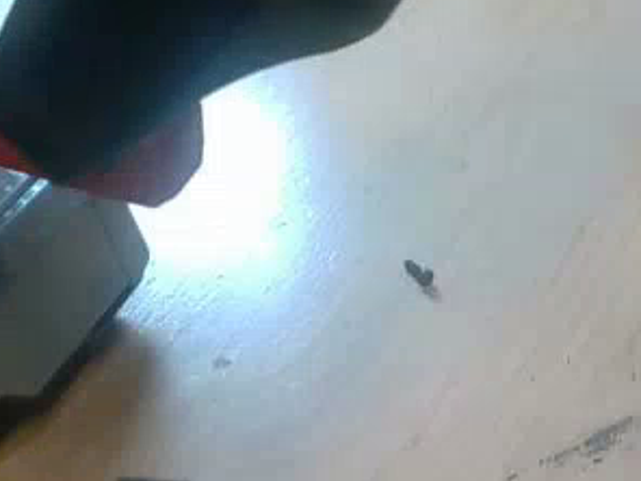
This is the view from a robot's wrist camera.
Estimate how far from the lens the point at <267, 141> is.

I'd say 20.7 in.

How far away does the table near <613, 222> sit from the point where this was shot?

That's 18.8 in.

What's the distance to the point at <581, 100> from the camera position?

Estimated at 21.4 in.

